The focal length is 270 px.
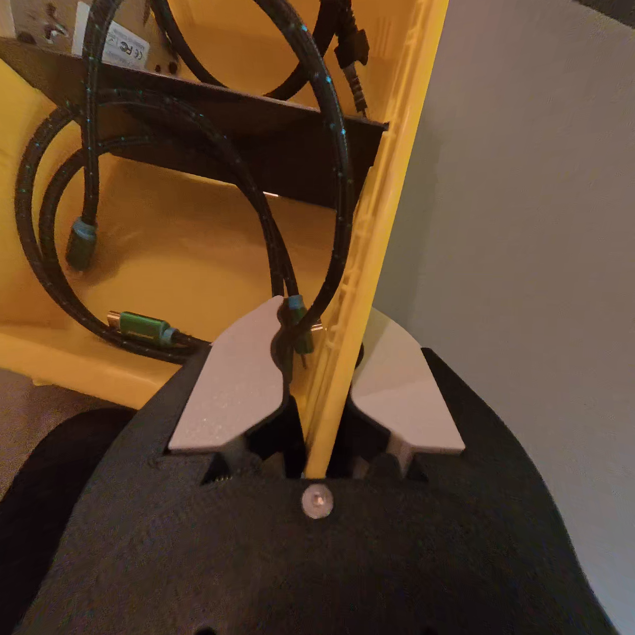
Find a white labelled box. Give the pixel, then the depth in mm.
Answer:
(125, 48), 146 mm

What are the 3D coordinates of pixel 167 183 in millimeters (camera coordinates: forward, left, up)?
(187, 106, 94)

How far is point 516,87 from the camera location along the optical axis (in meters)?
0.201

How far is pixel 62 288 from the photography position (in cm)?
15.2

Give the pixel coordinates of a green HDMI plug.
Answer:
(304,342)

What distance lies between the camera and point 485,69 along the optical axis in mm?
205

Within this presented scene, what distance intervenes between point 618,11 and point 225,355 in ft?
1.260

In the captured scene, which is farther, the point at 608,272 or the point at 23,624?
the point at 608,272

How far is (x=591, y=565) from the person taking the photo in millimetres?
153

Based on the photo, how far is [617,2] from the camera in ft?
0.685

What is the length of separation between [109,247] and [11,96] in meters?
0.080

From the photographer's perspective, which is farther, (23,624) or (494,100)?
(494,100)

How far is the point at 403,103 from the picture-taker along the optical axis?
106 mm

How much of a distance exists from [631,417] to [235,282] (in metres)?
0.263

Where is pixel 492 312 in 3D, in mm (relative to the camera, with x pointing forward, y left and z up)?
(177, -117, 3)

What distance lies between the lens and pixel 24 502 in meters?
0.154

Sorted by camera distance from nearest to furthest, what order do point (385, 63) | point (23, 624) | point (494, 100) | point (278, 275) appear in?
point (23, 624) < point (278, 275) < point (385, 63) < point (494, 100)

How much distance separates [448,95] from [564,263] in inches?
5.90

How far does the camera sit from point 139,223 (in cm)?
18.5

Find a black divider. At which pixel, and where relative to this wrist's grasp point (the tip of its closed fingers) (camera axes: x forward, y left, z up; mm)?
[261, 144], offset (-9, 28, 80)
